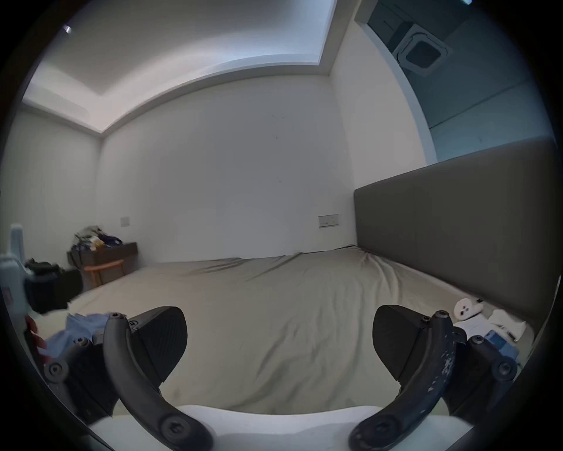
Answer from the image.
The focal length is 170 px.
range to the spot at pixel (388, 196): 85.6cm
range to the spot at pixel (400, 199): 74.9cm
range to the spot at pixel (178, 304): 60.5cm
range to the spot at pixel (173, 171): 135.8cm
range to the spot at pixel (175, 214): 138.4cm
